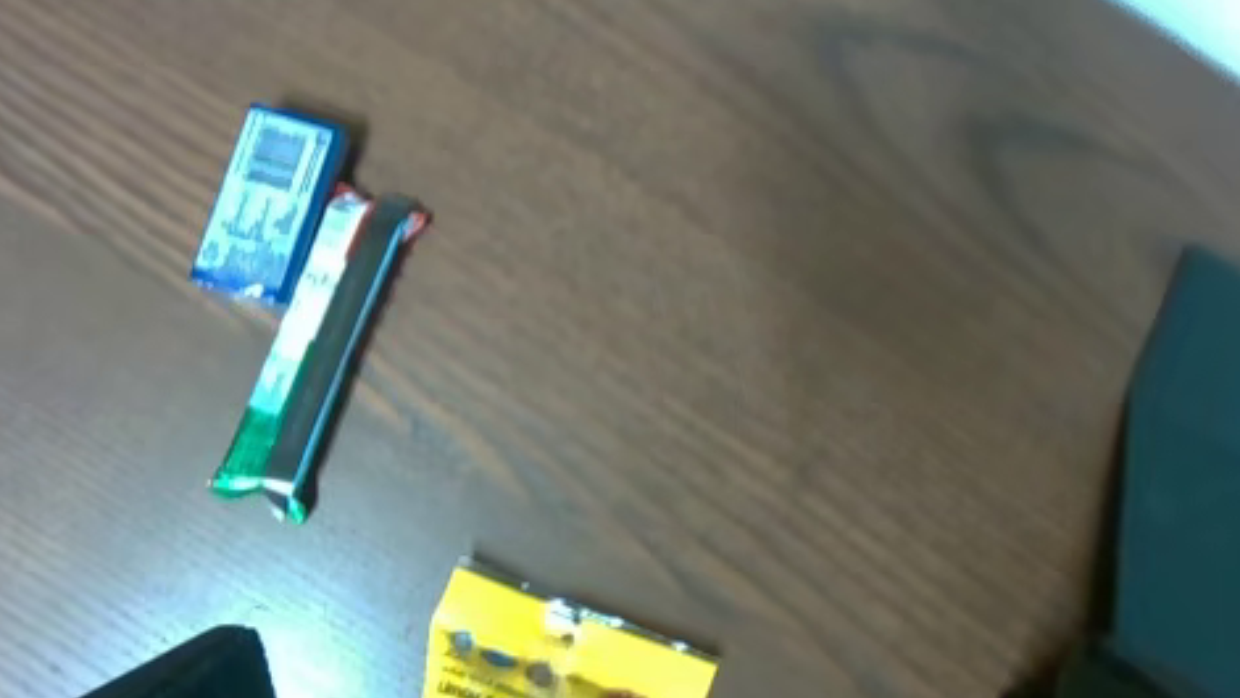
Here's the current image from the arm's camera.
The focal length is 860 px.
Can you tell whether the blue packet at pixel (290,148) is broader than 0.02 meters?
Yep
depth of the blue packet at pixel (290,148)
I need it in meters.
Roughly 0.345 meters
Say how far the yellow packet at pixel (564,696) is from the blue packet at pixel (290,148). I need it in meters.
Roughly 0.246 meters
